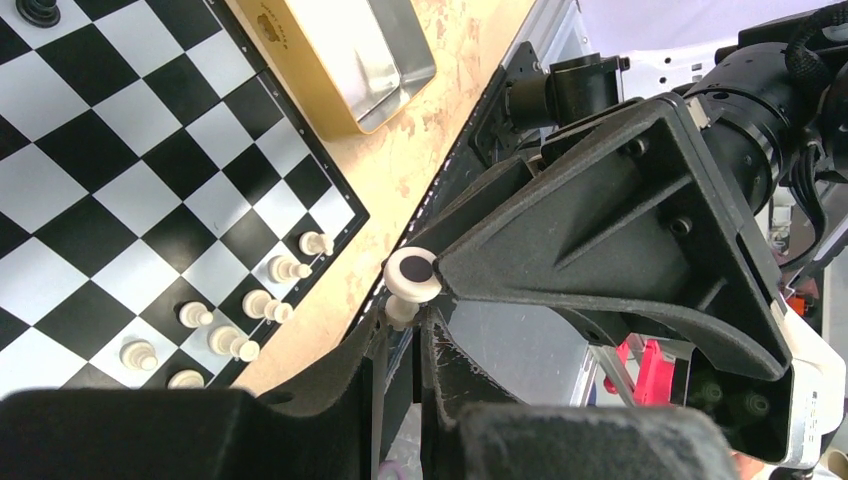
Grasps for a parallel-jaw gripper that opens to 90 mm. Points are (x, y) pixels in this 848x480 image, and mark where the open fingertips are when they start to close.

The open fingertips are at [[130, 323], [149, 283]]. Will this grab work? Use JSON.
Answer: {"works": false, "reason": "misses"}

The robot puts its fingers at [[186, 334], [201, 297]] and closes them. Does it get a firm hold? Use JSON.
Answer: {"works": true}

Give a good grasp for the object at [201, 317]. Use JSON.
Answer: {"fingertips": [[178, 341], [205, 290]]}

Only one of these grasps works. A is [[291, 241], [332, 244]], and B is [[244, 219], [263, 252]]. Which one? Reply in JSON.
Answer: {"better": "A", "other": "misses"}

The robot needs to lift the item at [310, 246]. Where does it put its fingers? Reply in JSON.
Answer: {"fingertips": [[305, 227], [322, 255]]}

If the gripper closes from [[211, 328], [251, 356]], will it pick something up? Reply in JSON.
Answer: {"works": true}

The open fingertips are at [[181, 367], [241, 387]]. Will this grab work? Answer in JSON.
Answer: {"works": false, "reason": "misses"}

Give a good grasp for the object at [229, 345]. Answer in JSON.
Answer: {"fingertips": [[219, 364], [245, 323]]}

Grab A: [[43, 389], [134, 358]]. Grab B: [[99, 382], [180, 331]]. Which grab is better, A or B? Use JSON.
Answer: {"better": "B", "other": "finger_hits_object"}

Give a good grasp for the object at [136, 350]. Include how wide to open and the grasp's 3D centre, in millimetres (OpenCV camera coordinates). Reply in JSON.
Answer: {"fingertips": [[109, 369], [174, 341]], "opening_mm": 34, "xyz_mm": [-163, 63, 242]}

